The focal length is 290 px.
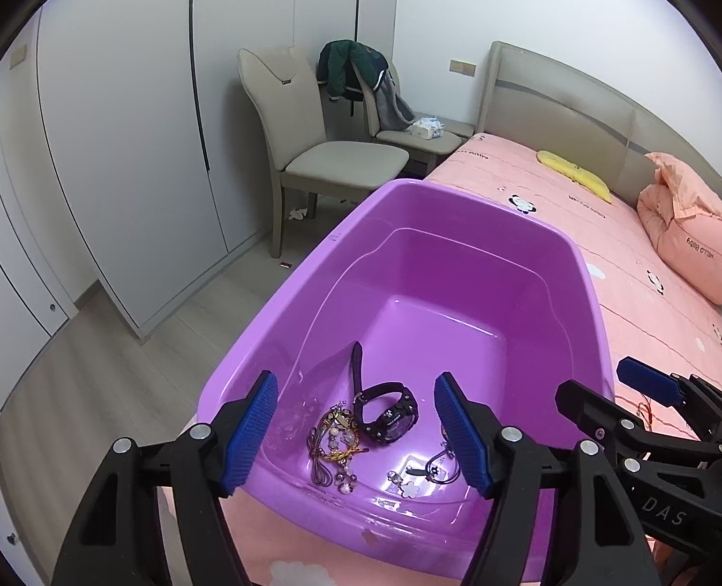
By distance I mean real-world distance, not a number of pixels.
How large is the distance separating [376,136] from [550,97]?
41.54 inches

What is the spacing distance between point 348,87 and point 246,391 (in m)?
1.409

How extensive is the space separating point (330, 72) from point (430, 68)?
3.055ft

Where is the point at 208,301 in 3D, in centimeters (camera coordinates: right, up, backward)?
(-61.1, -3.2, -103.6)

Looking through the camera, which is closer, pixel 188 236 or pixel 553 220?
pixel 553 220

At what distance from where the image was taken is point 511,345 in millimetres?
367

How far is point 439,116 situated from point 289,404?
2032mm

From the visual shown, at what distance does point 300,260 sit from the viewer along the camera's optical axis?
1210mm

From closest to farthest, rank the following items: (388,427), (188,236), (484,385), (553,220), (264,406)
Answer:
1. (264,406)
2. (388,427)
3. (484,385)
4. (553,220)
5. (188,236)

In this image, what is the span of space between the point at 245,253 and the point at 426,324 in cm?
106.6

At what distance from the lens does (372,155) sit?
975mm

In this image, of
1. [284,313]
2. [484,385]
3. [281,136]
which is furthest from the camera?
[281,136]

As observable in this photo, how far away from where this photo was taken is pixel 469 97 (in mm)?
1468

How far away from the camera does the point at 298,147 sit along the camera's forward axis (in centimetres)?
95.5

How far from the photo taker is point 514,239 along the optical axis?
0.319 meters

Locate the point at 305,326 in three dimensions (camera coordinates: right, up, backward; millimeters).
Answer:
(-42, -25, -214)

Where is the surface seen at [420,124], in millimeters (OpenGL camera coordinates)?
(275, 780, -1145)

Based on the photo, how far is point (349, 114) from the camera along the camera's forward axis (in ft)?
4.743

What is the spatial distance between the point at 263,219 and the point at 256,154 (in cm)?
31.8

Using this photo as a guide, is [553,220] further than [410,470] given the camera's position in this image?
Yes

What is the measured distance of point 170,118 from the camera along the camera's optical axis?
62.4cm

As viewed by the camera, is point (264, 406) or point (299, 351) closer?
point (264, 406)

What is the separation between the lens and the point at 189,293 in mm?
1031
